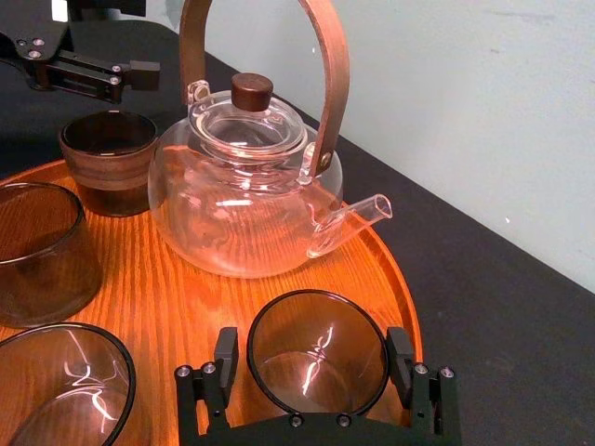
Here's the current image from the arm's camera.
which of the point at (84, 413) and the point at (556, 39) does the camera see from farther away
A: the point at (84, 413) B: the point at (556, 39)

B

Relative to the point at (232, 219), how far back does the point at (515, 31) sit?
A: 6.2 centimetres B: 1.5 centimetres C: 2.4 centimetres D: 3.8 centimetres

A

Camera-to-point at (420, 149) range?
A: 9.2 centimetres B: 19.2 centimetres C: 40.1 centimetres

C

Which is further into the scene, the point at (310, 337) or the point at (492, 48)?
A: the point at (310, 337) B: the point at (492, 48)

B

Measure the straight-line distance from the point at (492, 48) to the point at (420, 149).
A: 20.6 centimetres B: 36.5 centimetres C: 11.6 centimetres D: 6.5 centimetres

C

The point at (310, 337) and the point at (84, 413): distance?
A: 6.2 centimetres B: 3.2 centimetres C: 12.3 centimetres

C

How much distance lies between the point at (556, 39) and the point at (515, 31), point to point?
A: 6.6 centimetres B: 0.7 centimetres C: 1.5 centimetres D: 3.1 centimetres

D

